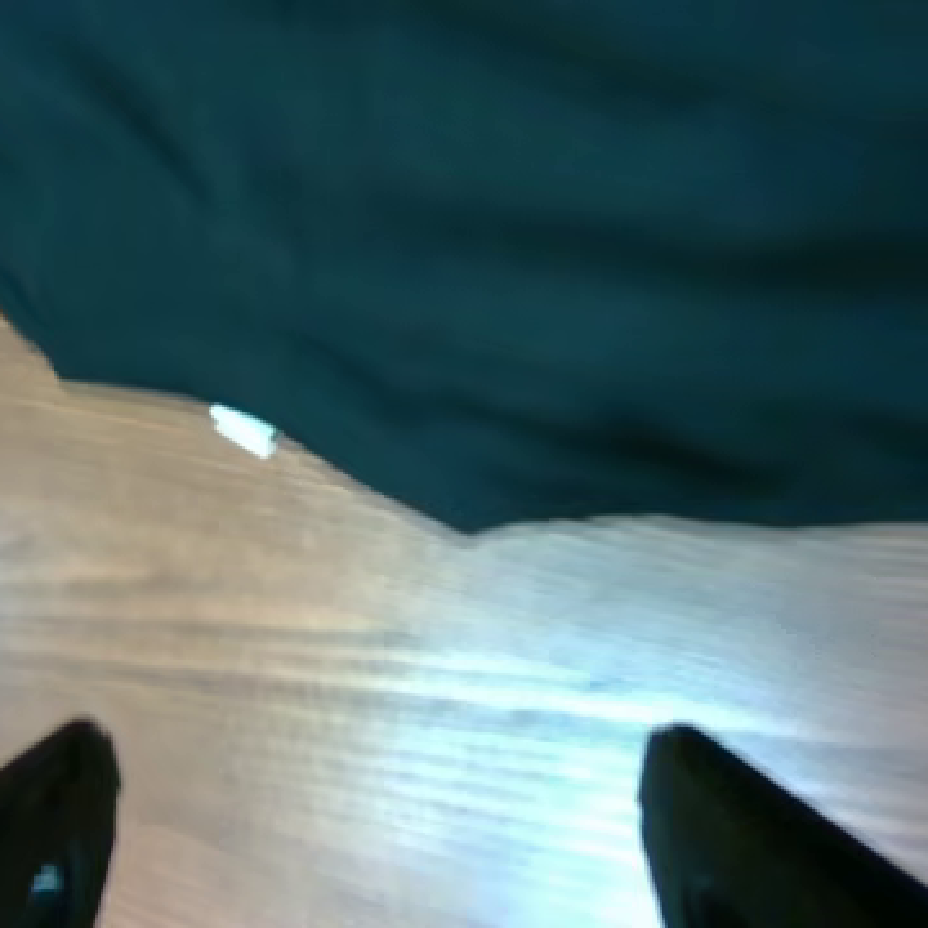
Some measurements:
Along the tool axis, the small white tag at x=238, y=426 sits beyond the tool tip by 22cm.
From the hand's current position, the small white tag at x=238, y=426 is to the left.
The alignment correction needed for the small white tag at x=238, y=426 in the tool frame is 5cm left and 5cm down.
